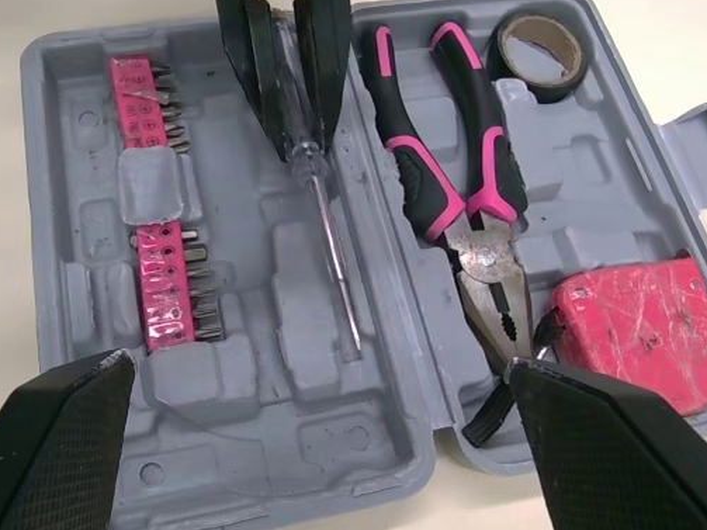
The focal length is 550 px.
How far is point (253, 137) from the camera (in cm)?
21.7
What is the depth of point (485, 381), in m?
0.19
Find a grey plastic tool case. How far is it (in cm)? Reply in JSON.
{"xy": [269, 426], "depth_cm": 18.5}
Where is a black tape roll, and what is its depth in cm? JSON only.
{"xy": [533, 28], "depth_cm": 24.1}
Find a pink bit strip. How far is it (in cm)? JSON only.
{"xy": [456, 204], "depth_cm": 19.9}
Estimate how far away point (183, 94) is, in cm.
22.2
